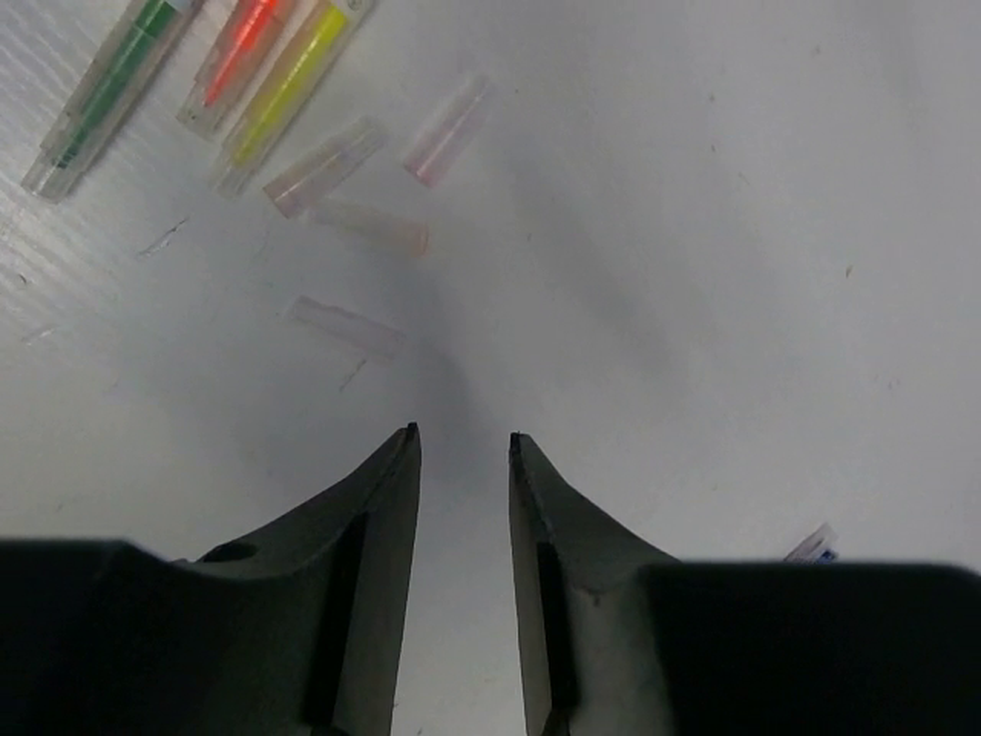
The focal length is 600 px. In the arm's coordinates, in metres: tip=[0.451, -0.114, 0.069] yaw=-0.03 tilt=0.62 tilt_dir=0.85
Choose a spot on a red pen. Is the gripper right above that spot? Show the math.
Red pen: pixel (247, 39)
Where the gripper would land: (402, 363)
Gap right in the image: about -0.035 m
Gap up in the image: about 0.092 m
Image right, in the arm's axes = (cos(yaw), sin(yaw)) = (cos(-0.03), sin(-0.03)) = (1.000, -0.030)
Image up, in the arm's axes = (-sin(yaw), cos(yaw)) = (0.030, 1.000)
Move = gap right * image right + gap up * image up = -0.035 * (1.000, -0.030) + 0.092 * (0.030, 1.000) = (-0.032, 0.093) m
Target = tip + move = (0.451, -0.114) + (-0.032, 0.093) = (0.419, -0.021) m
Length of the move = sqrt((-0.032)^2 + 0.093^2) = 0.098 m
Lined up (within 0.02 m)? 0.098 >= 0.02, so no
